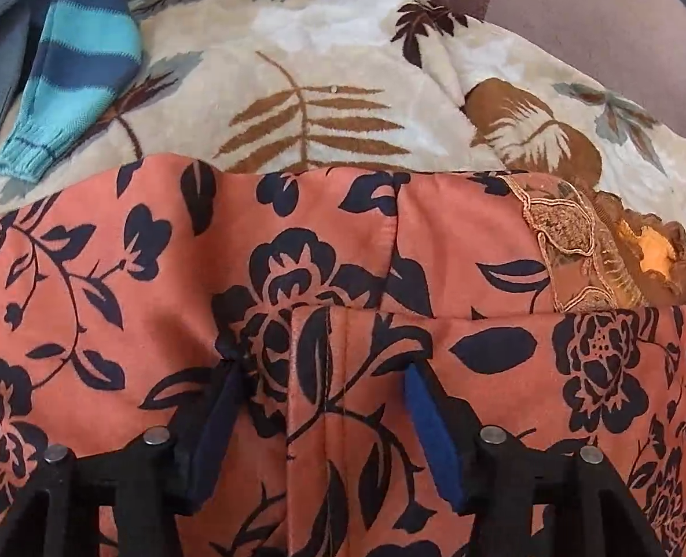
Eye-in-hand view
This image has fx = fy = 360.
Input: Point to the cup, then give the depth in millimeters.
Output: I'd need a view that shows the cup, and this one doesn't.
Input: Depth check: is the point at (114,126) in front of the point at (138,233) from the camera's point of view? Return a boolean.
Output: false
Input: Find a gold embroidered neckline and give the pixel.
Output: (582,237)
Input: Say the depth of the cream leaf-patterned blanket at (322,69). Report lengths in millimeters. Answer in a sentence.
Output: In this image, the depth of the cream leaf-patterned blanket at (322,69) is roughly 200mm.
